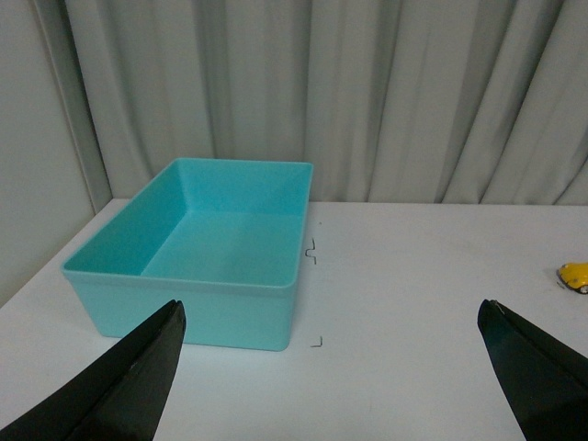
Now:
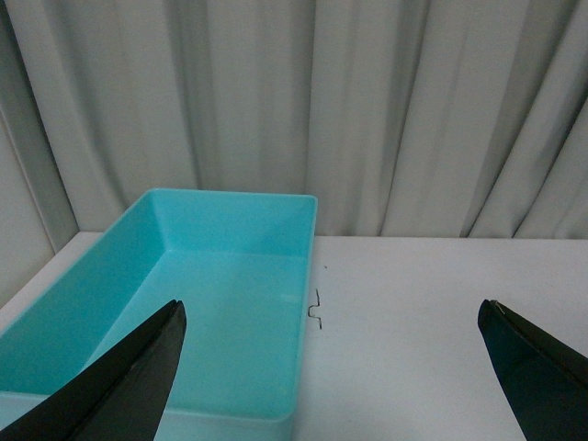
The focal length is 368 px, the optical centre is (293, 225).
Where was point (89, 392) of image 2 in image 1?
on the gripper
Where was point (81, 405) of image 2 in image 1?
on the gripper
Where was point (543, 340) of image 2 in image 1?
on the gripper
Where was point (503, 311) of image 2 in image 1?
on the gripper
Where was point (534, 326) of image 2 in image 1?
on the gripper
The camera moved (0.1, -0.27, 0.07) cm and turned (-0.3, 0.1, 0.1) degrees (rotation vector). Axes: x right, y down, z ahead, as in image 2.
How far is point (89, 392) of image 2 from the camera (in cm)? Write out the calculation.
Match in image 1: it moves with the camera, so can't triangulate
Depth ≈ 6.5 cm
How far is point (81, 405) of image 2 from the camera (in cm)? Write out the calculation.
Match in image 1: it moves with the camera, so can't triangulate
Depth ≈ 6.2 cm
